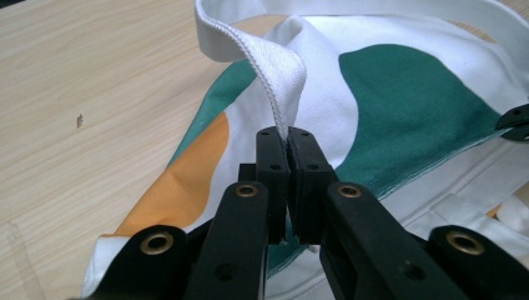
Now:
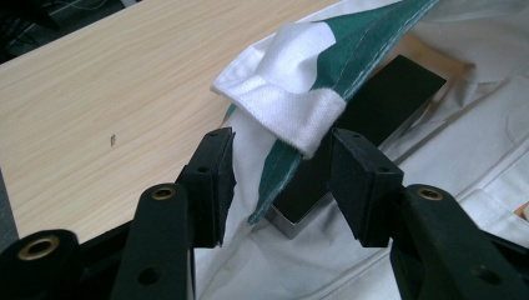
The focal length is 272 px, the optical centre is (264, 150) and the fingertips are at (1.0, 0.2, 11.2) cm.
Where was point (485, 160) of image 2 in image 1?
[458, 169]
